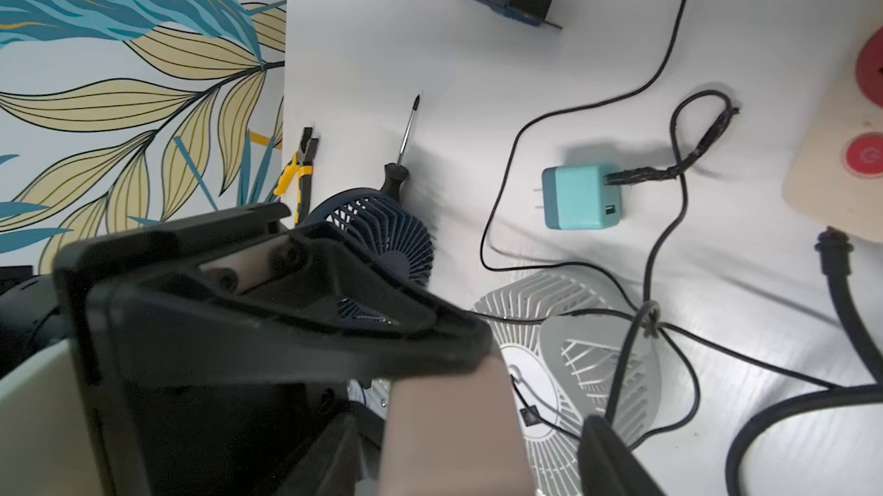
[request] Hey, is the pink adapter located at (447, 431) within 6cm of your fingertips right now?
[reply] Yes
